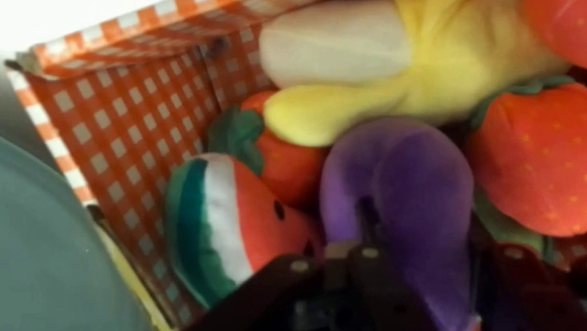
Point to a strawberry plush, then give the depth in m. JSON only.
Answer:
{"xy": [550, 160], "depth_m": 0.176}

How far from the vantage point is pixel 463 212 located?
6.09 inches

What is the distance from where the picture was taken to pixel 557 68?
18.9 centimetres

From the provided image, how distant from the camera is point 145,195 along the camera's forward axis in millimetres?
183

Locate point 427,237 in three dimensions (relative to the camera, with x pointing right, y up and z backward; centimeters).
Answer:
(4.1, -2.2, -15.0)

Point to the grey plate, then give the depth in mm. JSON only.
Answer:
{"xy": [0, 261], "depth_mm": 287}

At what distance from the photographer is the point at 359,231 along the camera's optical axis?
156mm

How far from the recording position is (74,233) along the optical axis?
27.6 centimetres

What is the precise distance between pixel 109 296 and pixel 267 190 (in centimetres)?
15.3

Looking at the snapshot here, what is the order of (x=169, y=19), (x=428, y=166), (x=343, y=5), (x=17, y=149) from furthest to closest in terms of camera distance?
(x=17, y=149), (x=343, y=5), (x=428, y=166), (x=169, y=19)

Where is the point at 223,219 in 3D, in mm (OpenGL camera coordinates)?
(-24, -19, -173)

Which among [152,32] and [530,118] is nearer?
[152,32]

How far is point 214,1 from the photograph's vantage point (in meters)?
0.131

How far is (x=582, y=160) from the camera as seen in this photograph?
17.4cm

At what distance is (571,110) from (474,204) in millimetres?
51

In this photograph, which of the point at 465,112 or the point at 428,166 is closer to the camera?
the point at 428,166

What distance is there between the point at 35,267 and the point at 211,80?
0.495 feet

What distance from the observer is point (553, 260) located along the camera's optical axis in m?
0.202

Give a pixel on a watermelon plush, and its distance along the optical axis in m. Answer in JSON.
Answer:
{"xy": [229, 221], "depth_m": 0.173}

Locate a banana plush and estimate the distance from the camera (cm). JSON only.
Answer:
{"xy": [459, 52], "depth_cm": 18.3}

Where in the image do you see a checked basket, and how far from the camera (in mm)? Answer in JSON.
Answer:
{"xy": [182, 8], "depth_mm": 133}

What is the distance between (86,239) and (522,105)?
9.02 inches
